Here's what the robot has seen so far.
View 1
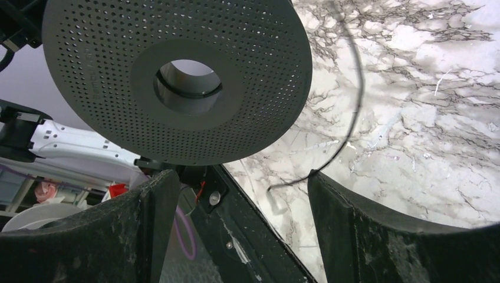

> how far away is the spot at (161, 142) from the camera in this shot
24.4 centimetres
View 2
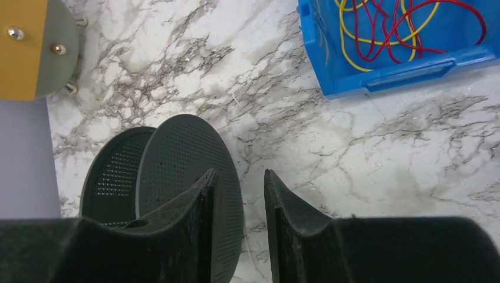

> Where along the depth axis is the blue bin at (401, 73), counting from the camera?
23.9 centimetres
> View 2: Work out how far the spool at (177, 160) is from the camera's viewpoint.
24.9 centimetres
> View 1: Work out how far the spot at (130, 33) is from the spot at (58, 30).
4.4 centimetres
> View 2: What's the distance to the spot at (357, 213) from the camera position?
30.4 centimetres
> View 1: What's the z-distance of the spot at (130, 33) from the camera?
16.7 centimetres
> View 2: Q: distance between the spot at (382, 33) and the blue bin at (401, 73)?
7.7 centimetres
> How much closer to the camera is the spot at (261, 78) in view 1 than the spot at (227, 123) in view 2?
19.1 centimetres
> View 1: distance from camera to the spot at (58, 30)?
16.2 centimetres
